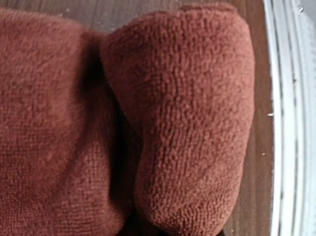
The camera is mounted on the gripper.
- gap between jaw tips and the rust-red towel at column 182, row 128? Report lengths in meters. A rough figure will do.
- The fingertips are 0.05 m from the rust-red towel at column 182, row 128.
